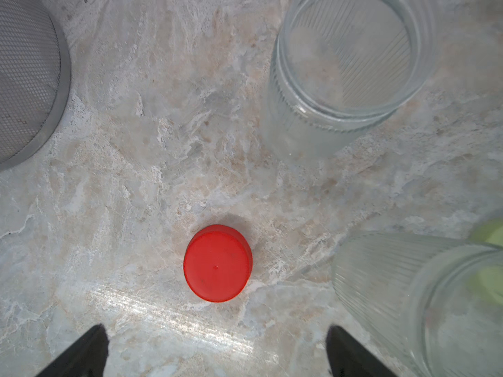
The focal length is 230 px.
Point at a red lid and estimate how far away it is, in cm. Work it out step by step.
Location: (218, 263)
Edge pixels: (185, 253), (250, 274)
Span in the image = sqrt((250 - 185)^2 + (274 - 253)^2) = 68 px
Physical span: about 6.6 cm
Distance = focal length * physical span / span in the image = 230 * 6.6 / 68 = 22.3 cm
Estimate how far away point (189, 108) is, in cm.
26.0
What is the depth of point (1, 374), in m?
0.271
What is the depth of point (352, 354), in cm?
7.7
